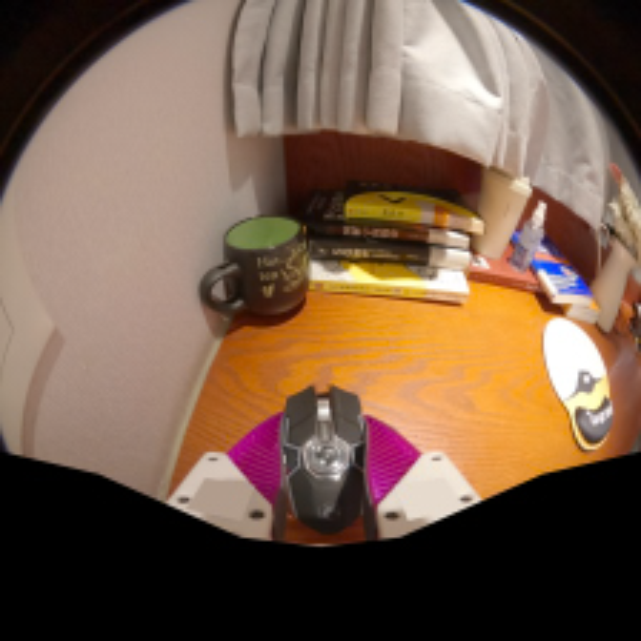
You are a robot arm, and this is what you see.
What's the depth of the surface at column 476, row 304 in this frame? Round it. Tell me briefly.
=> Somewhere near 31 cm.
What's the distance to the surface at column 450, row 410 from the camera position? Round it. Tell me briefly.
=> 21 cm from the camera.
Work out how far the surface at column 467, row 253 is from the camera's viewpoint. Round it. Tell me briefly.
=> It's roughly 29 cm from the lens.
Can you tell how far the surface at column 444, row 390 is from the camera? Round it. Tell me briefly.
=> 22 cm from the camera.
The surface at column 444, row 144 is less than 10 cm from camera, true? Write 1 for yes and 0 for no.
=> 0
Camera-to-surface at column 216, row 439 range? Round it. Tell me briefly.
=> That's 19 cm.
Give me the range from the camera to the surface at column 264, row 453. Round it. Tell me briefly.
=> It's about 10 cm away.
